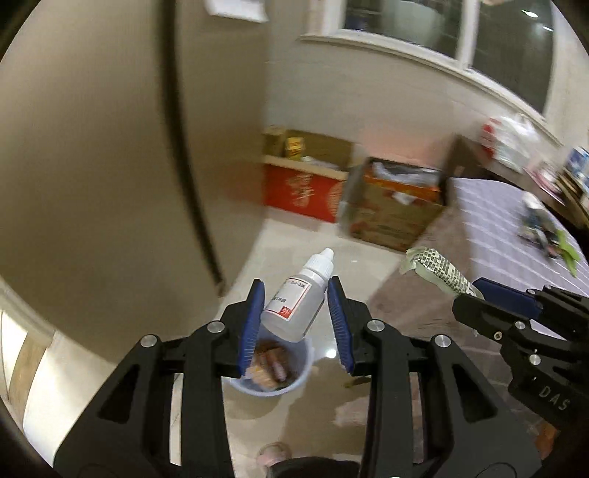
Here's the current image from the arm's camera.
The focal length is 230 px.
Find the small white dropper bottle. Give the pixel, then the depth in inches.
column 300, row 300, 4.3 inches
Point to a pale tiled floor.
column 283, row 250
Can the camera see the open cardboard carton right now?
yes
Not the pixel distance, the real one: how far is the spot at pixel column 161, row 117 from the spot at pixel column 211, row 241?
roughly 16.5 inches
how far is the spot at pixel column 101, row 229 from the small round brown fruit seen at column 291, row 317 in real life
There isn't a small round brown fruit in this view.
